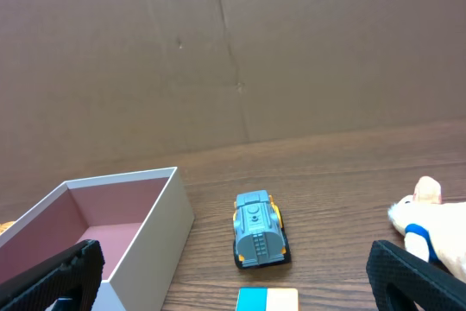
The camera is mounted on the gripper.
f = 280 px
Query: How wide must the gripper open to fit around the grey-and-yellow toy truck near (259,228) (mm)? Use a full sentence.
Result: The grey-and-yellow toy truck near (259,228) has a width of 53mm.
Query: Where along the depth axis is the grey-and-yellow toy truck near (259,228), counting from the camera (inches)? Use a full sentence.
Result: The z-distance from the camera to the grey-and-yellow toy truck near (259,228) is 11.2in.
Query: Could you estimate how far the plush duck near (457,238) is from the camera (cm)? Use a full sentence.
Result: From where the picture was taken, the plush duck near (457,238) is about 23.7cm away.
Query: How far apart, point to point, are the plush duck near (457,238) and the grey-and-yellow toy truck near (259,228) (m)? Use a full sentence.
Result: The estimated distance from the grey-and-yellow toy truck near (259,228) to the plush duck near (457,238) is 0.172m.
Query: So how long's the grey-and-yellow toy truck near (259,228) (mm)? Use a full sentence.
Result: In the real world, the longest dimension of the grey-and-yellow toy truck near (259,228) is about 84mm.
